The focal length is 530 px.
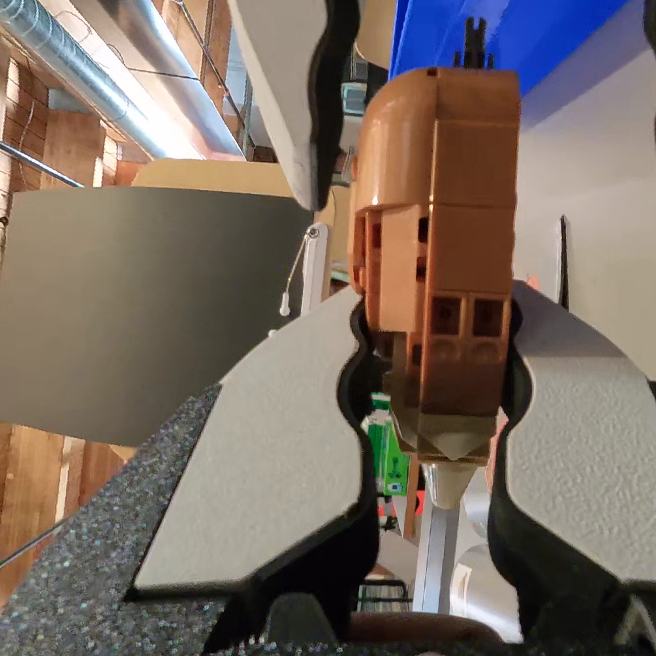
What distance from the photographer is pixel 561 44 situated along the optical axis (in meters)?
0.284

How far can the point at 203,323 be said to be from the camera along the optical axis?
2.012 feet

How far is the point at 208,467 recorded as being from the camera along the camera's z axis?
0.272 ft

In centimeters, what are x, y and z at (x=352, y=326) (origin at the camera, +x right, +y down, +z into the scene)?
(0.6, 0.0, 11.1)

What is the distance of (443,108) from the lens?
9.5 cm

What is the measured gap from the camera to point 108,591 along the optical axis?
0.225 ft

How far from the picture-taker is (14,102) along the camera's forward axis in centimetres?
426.4

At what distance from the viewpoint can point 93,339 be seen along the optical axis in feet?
2.201

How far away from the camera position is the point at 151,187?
2.112 feet

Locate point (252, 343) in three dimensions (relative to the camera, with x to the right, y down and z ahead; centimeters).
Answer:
(-7.1, 1.6, 59.4)

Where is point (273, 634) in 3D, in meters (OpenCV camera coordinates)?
(-0.005, 0.033, 0.060)

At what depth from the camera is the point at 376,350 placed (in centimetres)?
11.6
